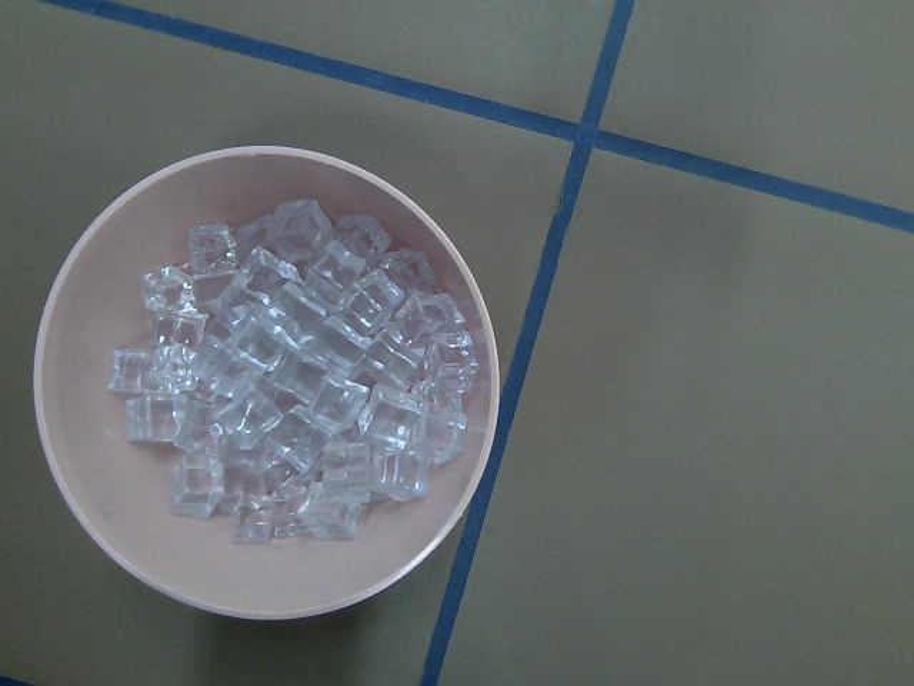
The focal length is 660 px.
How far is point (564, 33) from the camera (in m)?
0.364
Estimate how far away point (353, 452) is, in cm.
32.4
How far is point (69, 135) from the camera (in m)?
0.379
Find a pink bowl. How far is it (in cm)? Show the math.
Pixel: (112, 479)
Edge pixels: (57, 277), (474, 486)
Size in the image = √((474 - 57)² + (486 - 277)²) = 466 px
Actual size ≈ 20.1 cm
Depth = focal length · actual size / size in the image = 660 · 20.1 / 466 = 28.5 cm
